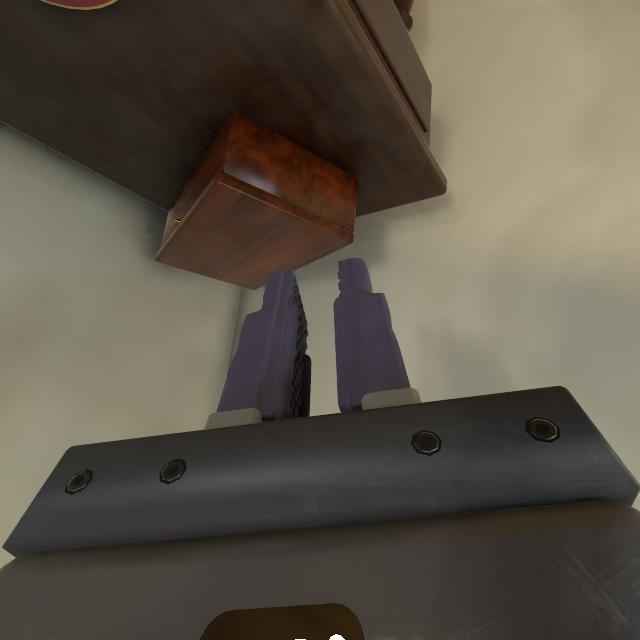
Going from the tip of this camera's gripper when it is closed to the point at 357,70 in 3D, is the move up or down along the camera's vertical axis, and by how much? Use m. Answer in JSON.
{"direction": "up", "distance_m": 0.194}

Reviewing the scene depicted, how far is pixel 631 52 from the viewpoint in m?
0.415

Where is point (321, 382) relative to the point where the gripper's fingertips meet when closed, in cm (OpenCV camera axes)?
(0.1, 10.2, 39.1)

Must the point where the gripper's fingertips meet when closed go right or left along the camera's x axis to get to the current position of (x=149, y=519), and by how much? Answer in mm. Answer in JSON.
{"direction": "left", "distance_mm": 27}

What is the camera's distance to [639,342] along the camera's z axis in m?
0.346

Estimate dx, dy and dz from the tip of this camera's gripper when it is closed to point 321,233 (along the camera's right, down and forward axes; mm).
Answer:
(1, -84, 251)

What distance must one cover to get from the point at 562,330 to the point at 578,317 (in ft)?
0.064

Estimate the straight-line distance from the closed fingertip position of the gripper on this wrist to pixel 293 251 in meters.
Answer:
0.315

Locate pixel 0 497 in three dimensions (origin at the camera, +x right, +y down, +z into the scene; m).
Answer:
(-0.350, 0.194, 0.406)

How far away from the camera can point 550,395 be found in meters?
0.062

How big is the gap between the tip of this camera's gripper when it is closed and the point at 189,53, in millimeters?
279

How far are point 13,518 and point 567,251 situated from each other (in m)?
0.678

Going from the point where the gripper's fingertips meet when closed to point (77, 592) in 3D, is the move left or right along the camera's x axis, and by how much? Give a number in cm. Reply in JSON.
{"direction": "left", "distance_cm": 3.3}

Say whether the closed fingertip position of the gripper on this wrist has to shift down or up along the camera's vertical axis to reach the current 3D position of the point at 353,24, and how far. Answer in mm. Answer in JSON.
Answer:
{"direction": "up", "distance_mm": 211}

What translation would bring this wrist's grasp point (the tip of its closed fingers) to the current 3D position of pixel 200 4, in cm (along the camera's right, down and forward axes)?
(-8.7, -21.6, 11.3)

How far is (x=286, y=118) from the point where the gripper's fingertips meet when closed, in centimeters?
28.2

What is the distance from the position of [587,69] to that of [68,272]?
681mm

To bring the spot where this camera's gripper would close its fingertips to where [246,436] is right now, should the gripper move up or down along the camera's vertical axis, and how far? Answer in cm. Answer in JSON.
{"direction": "down", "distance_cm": 3.2}

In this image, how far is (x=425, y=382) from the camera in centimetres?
45.4

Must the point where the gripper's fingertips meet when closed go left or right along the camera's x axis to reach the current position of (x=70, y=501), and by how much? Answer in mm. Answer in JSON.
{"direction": "left", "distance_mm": 43}
